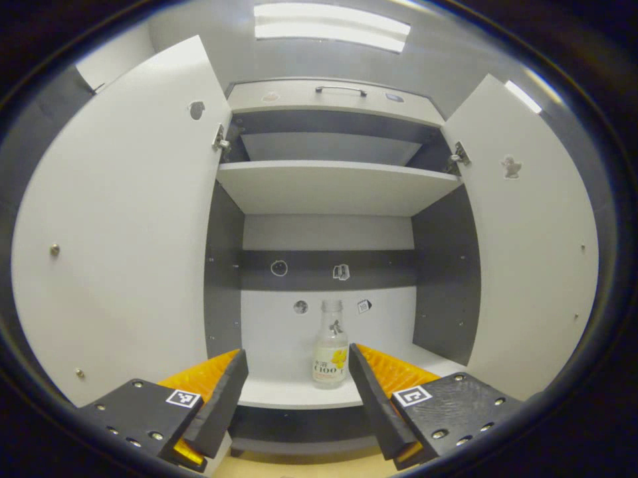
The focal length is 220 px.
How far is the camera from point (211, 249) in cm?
33.5

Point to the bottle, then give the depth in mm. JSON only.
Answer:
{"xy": [331, 352], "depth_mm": 319}

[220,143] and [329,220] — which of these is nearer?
[220,143]

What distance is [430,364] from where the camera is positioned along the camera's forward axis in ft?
1.213

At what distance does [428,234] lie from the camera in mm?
523

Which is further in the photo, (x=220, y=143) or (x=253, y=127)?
(x=253, y=127)

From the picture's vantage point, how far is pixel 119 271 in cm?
11.8

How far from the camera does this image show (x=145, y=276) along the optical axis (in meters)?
0.155

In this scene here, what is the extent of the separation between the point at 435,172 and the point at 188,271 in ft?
1.570

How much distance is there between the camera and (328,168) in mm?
355

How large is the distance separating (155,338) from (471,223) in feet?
1.771

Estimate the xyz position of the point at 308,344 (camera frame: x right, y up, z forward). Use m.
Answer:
(-0.023, -0.326, 0.510)

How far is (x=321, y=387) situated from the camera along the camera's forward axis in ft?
1.037

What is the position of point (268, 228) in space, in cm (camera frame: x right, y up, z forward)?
(-13.9, 3.3, 57.8)

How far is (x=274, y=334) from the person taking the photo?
1.663 ft

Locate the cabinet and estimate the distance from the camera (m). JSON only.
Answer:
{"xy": [329, 186], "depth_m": 0.423}

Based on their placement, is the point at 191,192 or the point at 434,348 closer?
the point at 191,192

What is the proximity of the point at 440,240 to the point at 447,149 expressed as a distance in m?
0.249

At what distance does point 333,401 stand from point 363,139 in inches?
25.48
